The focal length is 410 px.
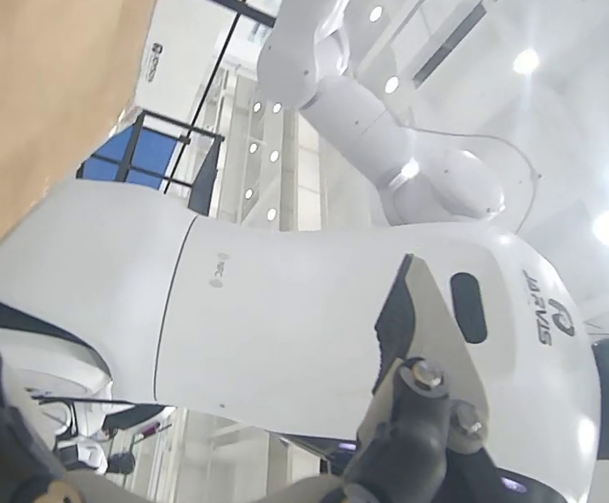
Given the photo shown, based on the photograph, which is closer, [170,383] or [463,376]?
[463,376]

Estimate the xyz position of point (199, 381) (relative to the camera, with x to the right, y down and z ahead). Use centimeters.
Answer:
(-9.7, 12.4, 37.6)

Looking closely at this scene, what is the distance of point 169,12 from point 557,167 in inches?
139.39

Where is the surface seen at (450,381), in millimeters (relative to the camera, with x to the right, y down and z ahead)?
(31, 28, 98)

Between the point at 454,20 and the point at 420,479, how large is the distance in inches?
218.85

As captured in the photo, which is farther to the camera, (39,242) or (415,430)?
(39,242)

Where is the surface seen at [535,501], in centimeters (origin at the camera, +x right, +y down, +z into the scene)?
(18.6, 20.3, 37.1)

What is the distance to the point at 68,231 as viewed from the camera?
1.144ft

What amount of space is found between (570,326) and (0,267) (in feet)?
1.673

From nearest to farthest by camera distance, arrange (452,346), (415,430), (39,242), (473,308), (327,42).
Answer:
(415,430) → (452,346) → (39,242) → (473,308) → (327,42)

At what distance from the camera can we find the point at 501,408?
35.6cm

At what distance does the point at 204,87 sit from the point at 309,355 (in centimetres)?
323.1

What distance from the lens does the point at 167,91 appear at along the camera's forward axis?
313.5cm

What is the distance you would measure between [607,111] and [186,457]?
16.408 feet

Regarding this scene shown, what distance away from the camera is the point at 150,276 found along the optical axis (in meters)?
0.359

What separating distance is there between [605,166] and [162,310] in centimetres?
432.1

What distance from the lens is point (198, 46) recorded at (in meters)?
2.889

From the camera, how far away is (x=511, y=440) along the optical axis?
0.356 metres

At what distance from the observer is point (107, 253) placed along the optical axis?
1.157ft

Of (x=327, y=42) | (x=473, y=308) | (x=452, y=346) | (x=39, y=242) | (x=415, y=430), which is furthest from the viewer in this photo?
(x=327, y=42)

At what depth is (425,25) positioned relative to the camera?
16.881 ft

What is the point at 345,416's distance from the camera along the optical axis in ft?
1.238
